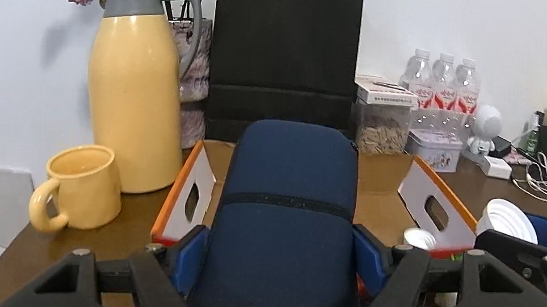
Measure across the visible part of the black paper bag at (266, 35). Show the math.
Real span ≈ 24.8 cm
Endpoints: (213, 31), (358, 43)
Span in the image = sqrt((358 - 213)^2 + (43 - 31)^2) = 145 px
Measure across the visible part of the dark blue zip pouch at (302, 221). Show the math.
Real span ≈ 6.0 cm
Endpoints: (213, 221), (351, 222)
Span in the image = sqrt((351 - 213)^2 + (222 - 221)^2) = 138 px
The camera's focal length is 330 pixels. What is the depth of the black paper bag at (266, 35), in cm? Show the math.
Distance = focal length * real span / span in the image = 330 * 24.8 / 145 = 56.4 cm
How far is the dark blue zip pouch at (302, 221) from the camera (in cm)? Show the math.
Distance = focal length * real span / span in the image = 330 * 6.0 / 138 = 14.3 cm
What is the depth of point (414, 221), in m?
0.44
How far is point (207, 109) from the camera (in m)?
0.59
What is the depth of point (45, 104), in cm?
67.6
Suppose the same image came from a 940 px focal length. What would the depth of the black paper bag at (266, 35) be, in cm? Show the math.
Distance = focal length * real span / span in the image = 940 * 24.8 / 145 = 160.8 cm
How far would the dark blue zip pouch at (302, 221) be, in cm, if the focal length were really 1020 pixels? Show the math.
Distance = focal length * real span / span in the image = 1020 * 6.0 / 138 = 44.3 cm
